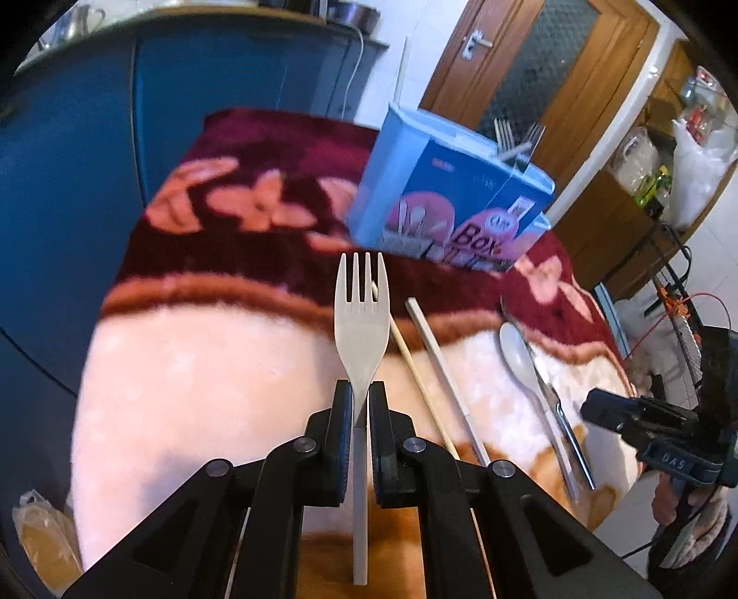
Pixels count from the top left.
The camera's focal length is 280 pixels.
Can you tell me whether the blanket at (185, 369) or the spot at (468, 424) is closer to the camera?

That would be the blanket at (185, 369).

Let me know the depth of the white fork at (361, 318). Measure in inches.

The depth is 5.6 inches.

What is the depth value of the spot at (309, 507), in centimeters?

Maybe 11.5 centimeters.

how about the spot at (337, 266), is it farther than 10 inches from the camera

Nope

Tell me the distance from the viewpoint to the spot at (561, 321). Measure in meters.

About 0.267 meters.

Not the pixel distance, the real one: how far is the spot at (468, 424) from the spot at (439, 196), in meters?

My estimate is 0.156 meters.

